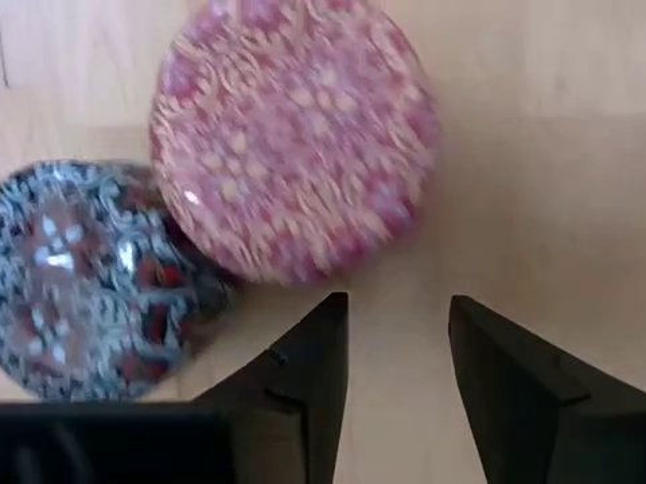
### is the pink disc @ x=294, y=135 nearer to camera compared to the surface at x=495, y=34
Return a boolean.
true

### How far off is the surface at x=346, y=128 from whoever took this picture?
8.1 cm

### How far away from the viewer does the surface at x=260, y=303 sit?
13.5 cm

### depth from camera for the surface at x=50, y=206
10.3 cm

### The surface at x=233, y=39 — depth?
8.7 cm

